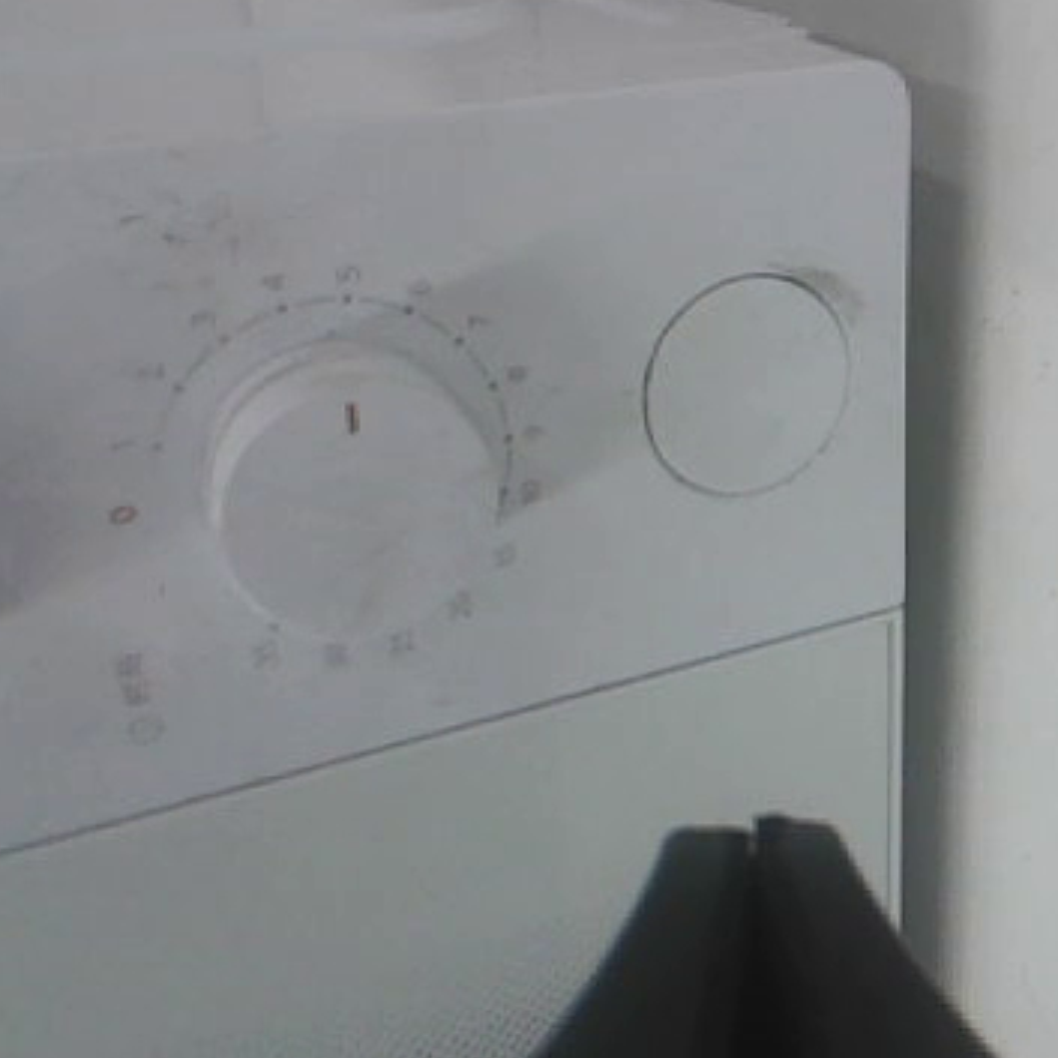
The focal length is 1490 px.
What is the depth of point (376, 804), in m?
0.234
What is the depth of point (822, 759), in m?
0.268
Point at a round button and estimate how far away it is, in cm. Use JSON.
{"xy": [747, 391], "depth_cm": 23.3}
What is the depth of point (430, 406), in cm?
19.5
